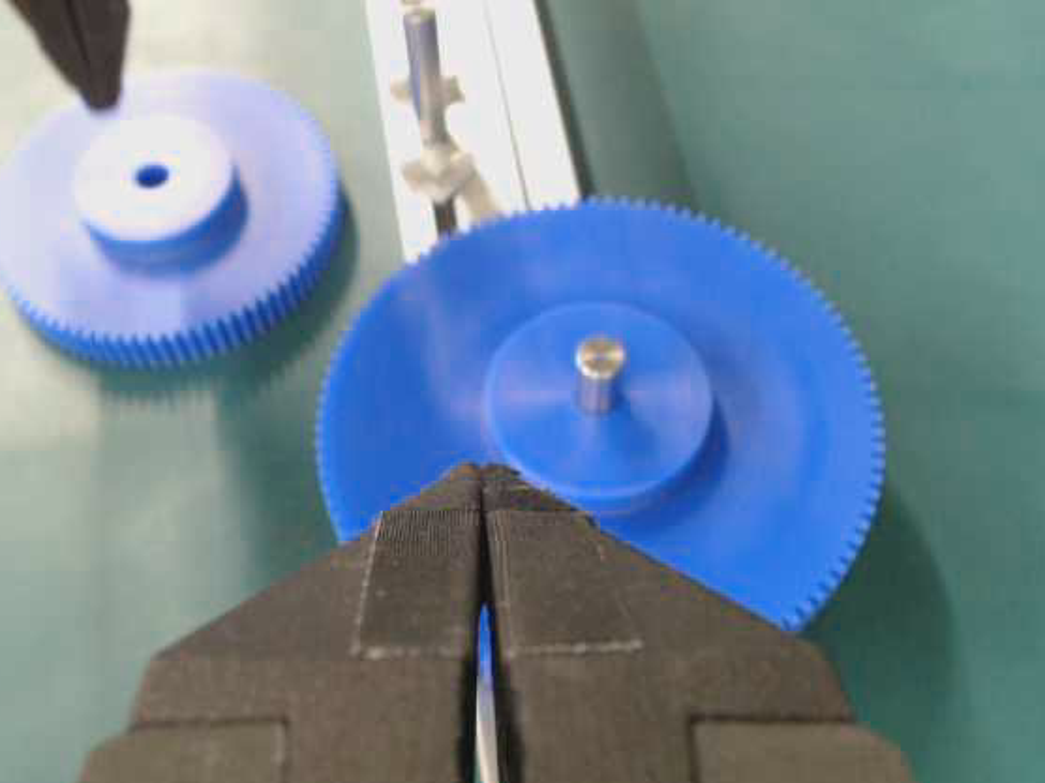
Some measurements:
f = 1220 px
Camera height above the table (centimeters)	32.3
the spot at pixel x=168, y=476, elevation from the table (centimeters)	0.0
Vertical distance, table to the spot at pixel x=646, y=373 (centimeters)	5.8
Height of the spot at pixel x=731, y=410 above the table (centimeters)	4.9
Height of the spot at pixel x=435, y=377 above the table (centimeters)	4.9
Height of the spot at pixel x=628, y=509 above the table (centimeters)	4.9
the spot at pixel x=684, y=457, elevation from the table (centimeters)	5.8
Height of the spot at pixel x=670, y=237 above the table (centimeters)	5.1
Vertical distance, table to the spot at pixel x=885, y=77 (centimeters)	0.0
